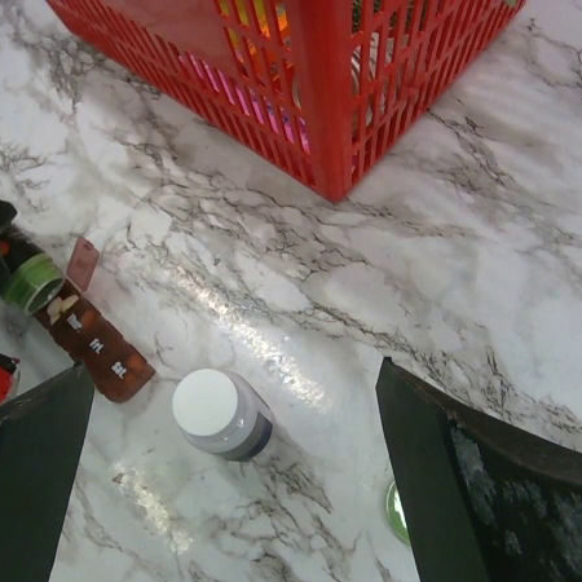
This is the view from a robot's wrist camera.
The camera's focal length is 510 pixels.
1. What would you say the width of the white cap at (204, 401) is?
1.5 in
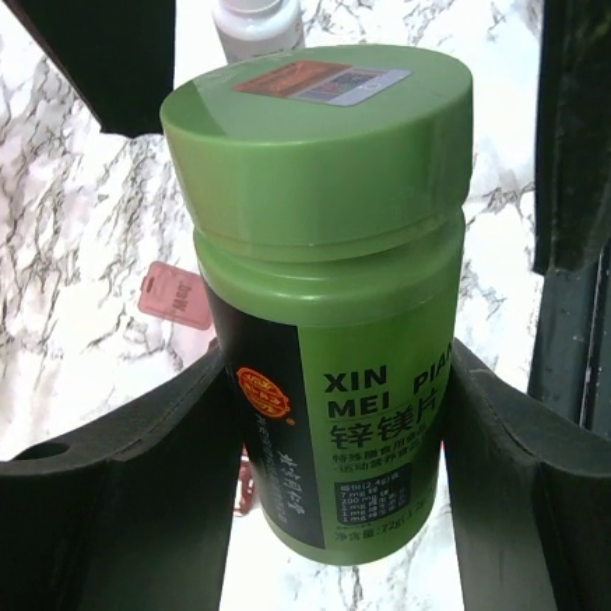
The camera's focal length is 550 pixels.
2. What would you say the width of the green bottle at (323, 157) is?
1.7 in
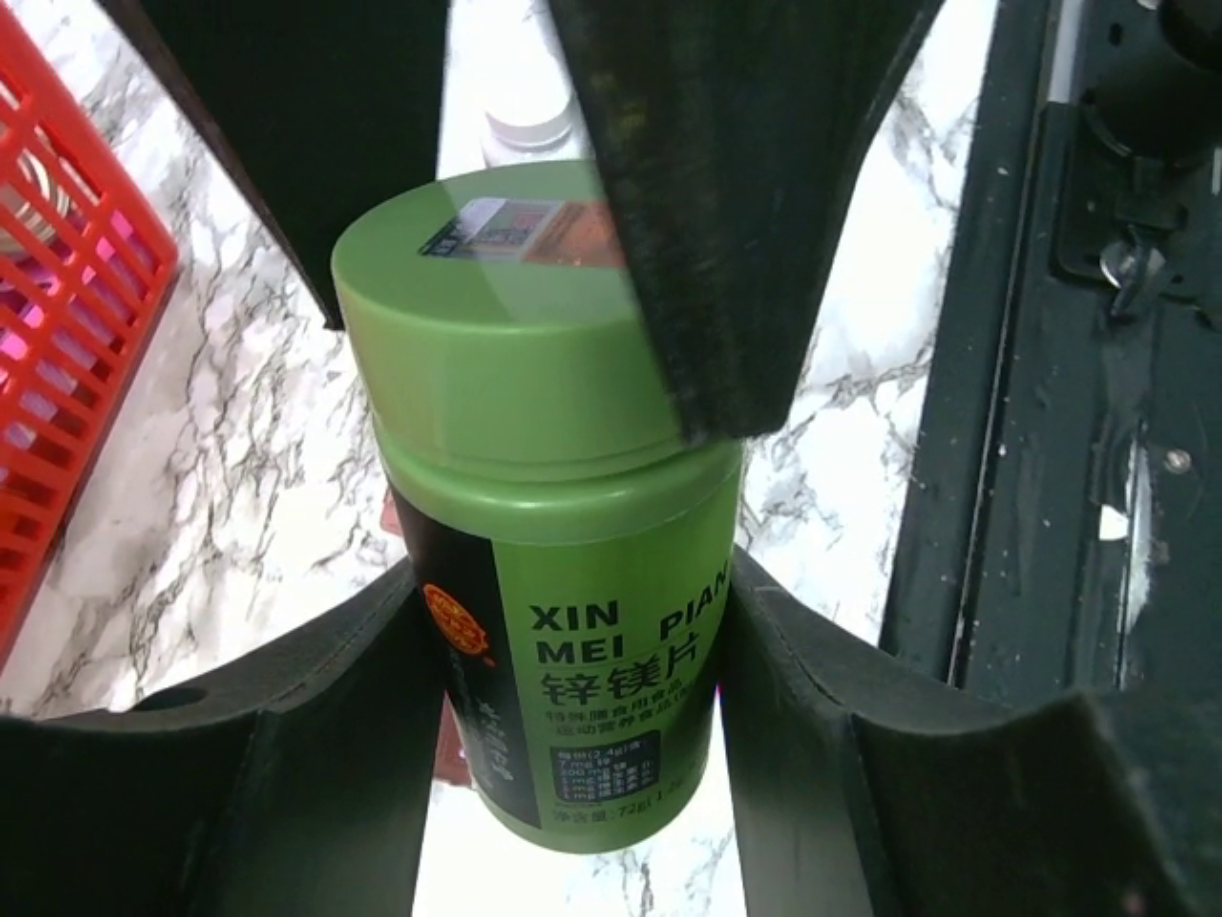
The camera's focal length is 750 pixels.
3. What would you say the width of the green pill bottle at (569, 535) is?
1.7 in
